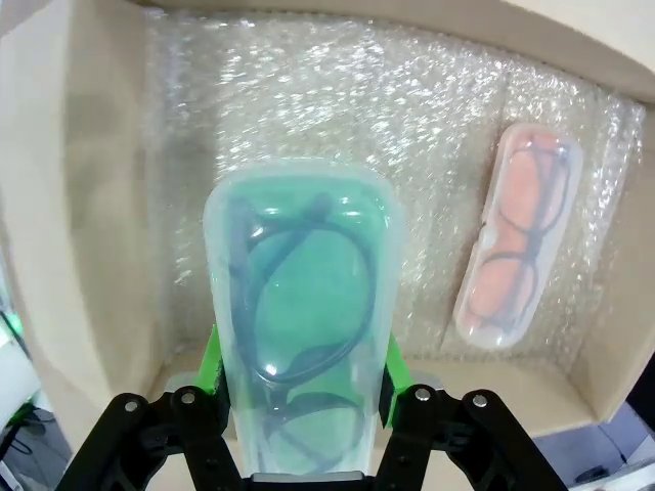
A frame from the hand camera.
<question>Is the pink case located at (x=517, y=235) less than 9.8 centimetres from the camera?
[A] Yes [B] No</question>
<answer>B</answer>
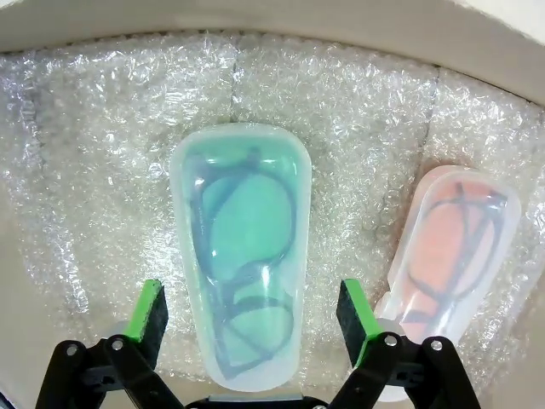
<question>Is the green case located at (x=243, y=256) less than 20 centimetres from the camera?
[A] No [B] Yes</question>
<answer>B</answer>
